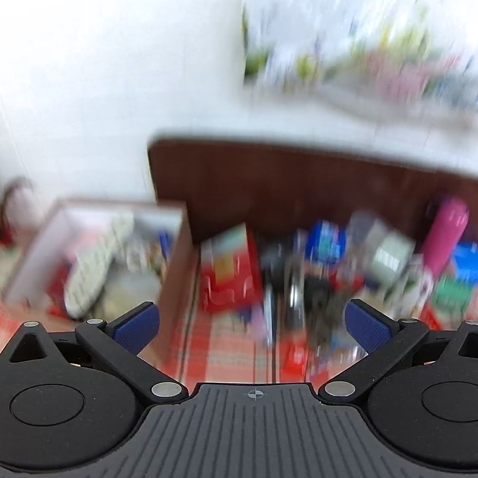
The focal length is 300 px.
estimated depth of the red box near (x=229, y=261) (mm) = 510
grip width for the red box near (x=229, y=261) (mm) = 109
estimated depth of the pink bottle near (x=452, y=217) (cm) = 43.6
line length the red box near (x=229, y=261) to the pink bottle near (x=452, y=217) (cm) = 41.0
